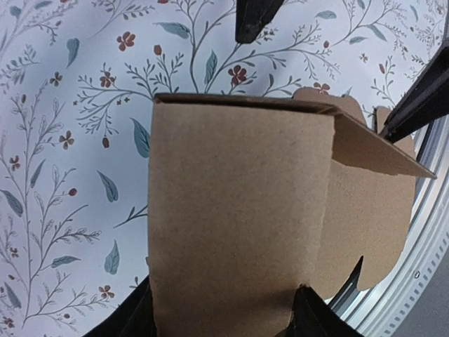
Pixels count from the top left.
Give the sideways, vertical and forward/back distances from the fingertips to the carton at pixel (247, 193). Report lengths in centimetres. 0.7 centimeters right / 4.9 centimeters up / 0.0 centimeters back
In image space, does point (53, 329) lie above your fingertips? no
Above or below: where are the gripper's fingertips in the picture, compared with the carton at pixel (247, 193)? below
